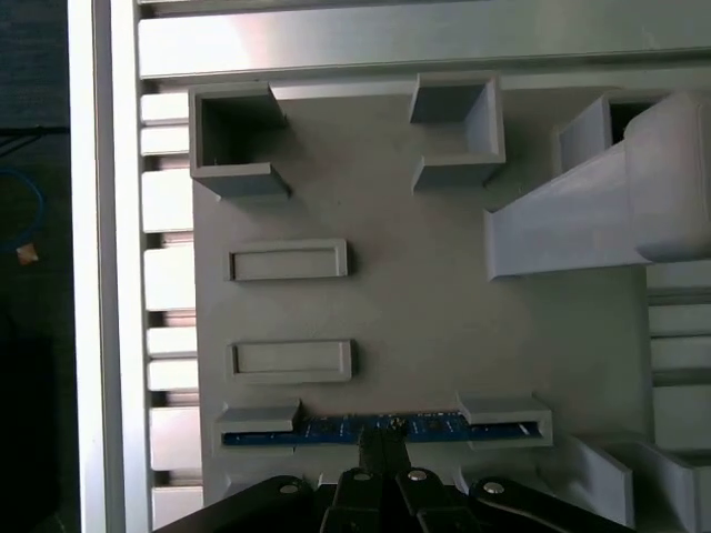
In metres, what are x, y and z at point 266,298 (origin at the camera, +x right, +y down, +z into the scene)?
(-0.042, 0.012, 0.212)

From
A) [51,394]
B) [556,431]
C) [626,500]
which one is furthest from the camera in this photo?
[51,394]

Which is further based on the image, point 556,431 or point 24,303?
point 24,303

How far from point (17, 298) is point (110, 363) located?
110.1 centimetres

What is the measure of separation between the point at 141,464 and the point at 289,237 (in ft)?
0.447

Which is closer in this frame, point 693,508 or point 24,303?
point 693,508

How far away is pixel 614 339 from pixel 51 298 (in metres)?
1.215

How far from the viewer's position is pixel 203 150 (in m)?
0.180

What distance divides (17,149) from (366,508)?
1.346 meters

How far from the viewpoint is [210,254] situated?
21.4 centimetres

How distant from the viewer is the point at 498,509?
102mm

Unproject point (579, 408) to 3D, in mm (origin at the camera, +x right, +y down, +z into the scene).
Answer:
(108, 65, 208)

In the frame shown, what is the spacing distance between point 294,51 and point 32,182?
3.791 feet

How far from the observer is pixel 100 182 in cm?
22.5

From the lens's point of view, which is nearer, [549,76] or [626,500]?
[626,500]

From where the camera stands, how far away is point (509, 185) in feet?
0.692

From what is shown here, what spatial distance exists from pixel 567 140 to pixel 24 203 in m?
1.271

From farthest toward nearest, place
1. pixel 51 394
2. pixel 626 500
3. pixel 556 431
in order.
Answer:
pixel 51 394, pixel 556 431, pixel 626 500

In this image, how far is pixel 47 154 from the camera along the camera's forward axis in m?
1.080

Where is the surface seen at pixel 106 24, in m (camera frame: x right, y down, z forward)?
(-0.129, -0.129, 0.227)

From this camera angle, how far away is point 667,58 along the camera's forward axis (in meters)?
0.219

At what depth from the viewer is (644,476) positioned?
0.186 meters

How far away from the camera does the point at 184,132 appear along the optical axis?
0.223 m
